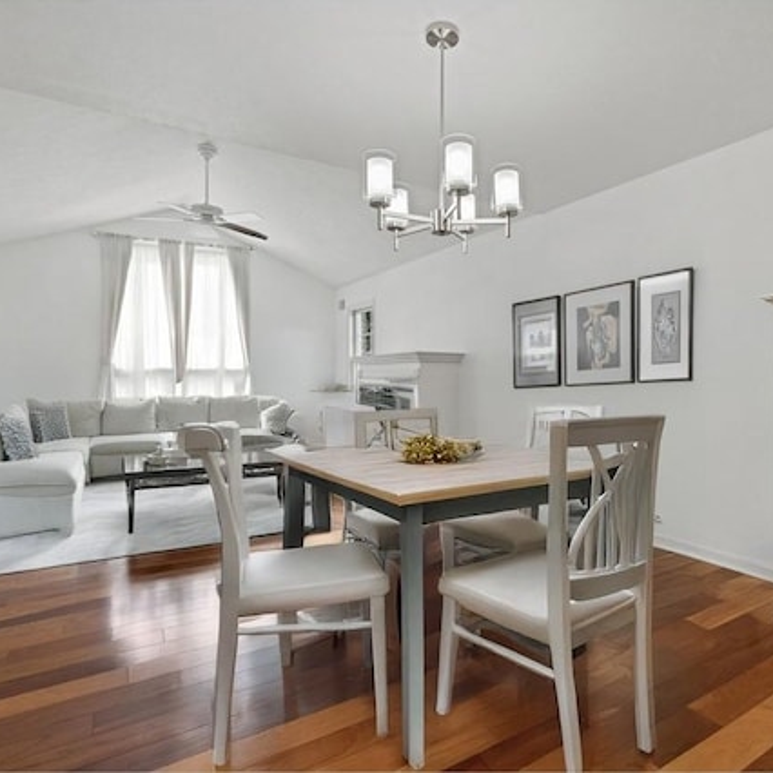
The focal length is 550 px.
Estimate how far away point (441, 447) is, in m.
2.125
